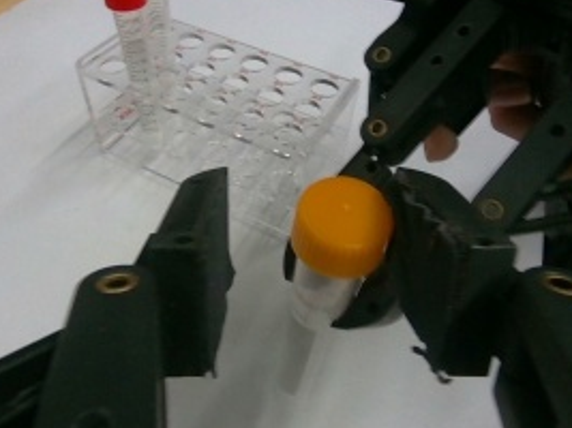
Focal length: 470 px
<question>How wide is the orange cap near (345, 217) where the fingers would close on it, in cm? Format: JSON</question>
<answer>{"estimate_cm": 2.0}</answer>
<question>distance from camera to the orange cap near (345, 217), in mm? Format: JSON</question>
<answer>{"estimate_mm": 99}</answer>
